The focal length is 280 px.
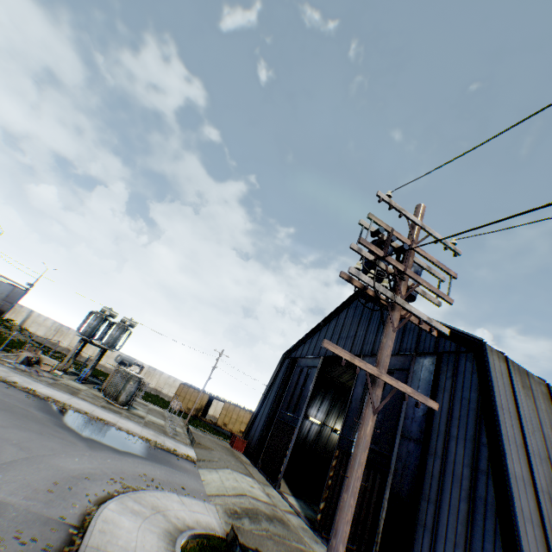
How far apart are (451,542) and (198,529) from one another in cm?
950

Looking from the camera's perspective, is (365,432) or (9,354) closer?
(365,432)

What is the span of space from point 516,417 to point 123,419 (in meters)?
24.6

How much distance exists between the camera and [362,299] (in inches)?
961

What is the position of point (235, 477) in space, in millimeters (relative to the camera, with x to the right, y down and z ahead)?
(-2686, 13488, 18484)

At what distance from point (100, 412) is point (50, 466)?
10.8m

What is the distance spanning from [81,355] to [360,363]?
51880mm

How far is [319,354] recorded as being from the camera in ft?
85.2

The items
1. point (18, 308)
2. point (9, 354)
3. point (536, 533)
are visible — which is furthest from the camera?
point (18, 308)

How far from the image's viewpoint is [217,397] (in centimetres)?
4266

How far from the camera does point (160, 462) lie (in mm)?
16844

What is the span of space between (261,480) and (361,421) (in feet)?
70.5

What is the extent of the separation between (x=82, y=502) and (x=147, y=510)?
2.36 meters

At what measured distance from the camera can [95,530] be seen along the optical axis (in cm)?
811

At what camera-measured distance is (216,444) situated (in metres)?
26.4

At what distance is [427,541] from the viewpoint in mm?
10711

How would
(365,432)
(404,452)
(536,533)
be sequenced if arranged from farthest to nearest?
(404,452), (536,533), (365,432)

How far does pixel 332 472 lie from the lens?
54.7 feet

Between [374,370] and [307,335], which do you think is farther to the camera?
[307,335]

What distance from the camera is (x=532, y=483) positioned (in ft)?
32.1

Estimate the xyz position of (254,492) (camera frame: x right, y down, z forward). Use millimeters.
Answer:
(-1310, 13447, 17109)

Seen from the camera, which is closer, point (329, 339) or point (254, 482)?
point (254, 482)

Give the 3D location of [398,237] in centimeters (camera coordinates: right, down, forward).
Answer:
(240, -76, 543)
